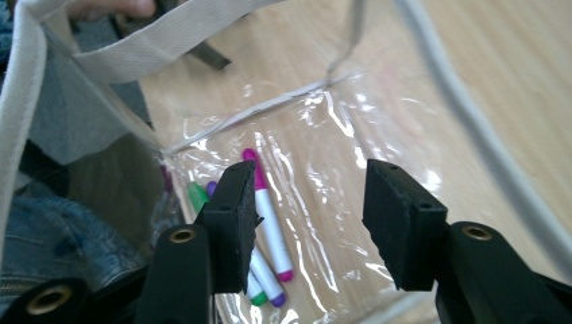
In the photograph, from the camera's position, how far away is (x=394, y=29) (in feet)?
1.190

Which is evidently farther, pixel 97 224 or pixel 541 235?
pixel 97 224

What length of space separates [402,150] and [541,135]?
0.511 ft

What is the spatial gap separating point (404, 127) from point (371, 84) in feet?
0.206

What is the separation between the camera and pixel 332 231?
0.958 ft

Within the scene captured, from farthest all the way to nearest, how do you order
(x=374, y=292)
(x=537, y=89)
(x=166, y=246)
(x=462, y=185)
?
(x=537, y=89) > (x=462, y=185) > (x=374, y=292) > (x=166, y=246)

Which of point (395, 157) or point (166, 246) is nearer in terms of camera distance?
point (166, 246)

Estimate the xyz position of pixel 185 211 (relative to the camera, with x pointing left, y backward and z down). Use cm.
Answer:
(10.1, -29.7, 5.0)

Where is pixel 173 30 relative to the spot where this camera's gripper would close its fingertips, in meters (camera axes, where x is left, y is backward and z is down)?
(0.077, -0.064, -0.086)

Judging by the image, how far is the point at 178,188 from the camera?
0.306 m

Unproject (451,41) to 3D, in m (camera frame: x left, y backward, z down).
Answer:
(-0.203, -0.356, -0.148)

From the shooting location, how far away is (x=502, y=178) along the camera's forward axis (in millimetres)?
307

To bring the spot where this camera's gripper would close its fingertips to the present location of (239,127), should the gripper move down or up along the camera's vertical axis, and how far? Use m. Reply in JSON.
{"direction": "up", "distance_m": 0.044}

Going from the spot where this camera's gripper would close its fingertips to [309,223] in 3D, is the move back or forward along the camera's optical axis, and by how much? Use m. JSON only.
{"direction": "forward", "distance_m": 0.182}

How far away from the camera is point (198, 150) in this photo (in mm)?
317

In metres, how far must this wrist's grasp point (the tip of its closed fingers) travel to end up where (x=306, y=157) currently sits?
0.203

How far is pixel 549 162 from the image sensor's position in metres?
0.311

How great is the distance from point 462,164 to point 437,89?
0.296ft

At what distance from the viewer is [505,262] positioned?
0.194ft

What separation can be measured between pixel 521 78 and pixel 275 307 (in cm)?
37.4

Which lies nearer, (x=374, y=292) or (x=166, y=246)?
(x=166, y=246)

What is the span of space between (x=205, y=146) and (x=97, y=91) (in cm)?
14.9

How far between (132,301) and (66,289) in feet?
0.042

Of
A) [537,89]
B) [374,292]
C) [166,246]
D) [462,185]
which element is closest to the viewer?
[166,246]

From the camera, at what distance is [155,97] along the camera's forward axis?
33.5 centimetres

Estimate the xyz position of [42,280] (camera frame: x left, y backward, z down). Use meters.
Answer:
(0.210, -0.251, 0.102)

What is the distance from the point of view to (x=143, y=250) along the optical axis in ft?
1.051
